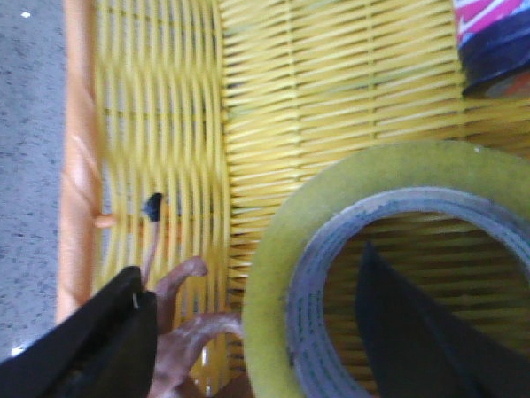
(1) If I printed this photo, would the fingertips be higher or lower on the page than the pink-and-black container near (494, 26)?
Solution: The fingertips are lower in the photo.
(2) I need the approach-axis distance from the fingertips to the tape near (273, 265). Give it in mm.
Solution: 26mm.
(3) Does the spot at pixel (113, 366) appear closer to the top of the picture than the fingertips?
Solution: No.
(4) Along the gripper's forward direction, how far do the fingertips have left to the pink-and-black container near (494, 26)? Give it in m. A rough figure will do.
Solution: 0.05m ahead.
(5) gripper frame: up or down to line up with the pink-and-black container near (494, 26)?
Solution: It's up in the gripper's frame.
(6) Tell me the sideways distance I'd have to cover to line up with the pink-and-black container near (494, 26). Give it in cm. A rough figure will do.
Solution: 8cm to the right, roughly.
